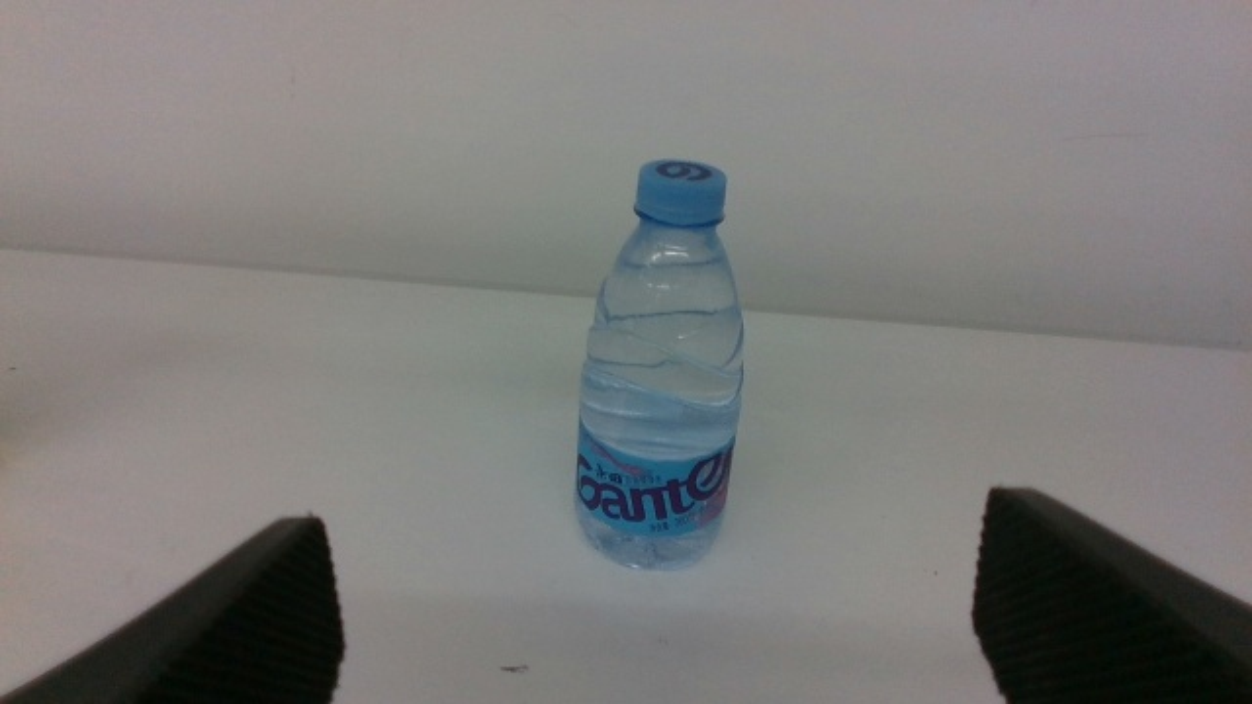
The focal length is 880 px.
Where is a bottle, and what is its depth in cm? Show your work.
Position in the image: (662, 368)
Edges: (587, 357), (741, 372)
Span in the image = sqrt((741 - 587)^2 + (372 - 357)^2) = 155 px
True span ≈ 6.0 cm
Depth = focal length * true span / span in the image = 880 * 6.0 / 155 = 34.1 cm
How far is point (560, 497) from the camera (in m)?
0.420
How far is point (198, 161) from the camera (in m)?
0.607
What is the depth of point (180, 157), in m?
0.605
